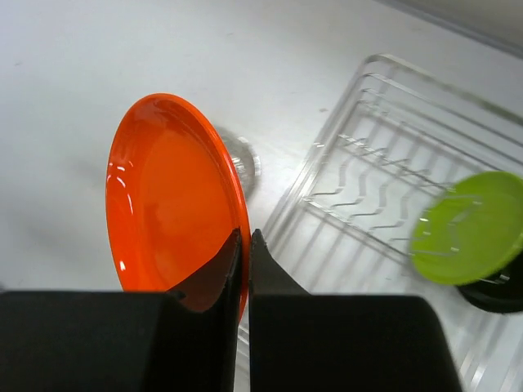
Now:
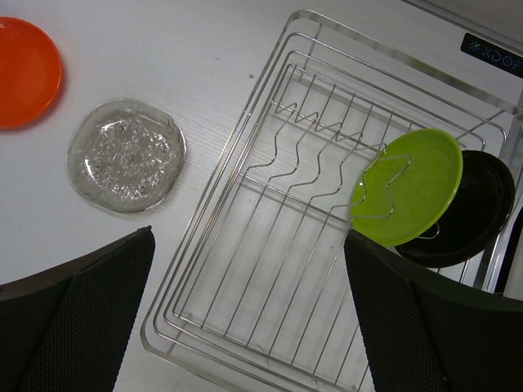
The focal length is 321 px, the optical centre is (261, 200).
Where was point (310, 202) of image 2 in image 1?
[369, 233]
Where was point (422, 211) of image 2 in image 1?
[487, 252]
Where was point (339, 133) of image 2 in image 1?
[405, 169]
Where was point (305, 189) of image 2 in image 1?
[366, 219]
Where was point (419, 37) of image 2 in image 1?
[495, 79]
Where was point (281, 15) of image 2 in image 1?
[355, 56]
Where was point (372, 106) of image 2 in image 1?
[440, 144]
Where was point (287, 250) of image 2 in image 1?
[344, 276]
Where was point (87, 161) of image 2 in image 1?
hidden
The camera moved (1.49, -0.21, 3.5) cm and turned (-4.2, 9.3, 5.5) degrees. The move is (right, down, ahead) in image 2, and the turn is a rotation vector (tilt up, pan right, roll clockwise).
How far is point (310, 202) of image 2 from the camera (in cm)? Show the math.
Same point in image 1: (369, 233)
Lens distortion: small
Corrected for the turn = (369, 233) rotated by (4.2, -9.3, -5.5) degrees = (315, 201)
Shift in x = 315 - 310 = 5 px, too small to triangulate
Depth by eye ≈ 44.1 cm
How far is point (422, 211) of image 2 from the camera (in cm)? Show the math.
Same point in image 1: (487, 252)
Lens distortion: small
Corrected for the turn = (487, 252) rotated by (4.2, -9.3, -5.5) degrees = (418, 207)
Shift in x = 418 - 422 = -4 px, too small to triangulate
Depth by eye ≈ 33.0 cm
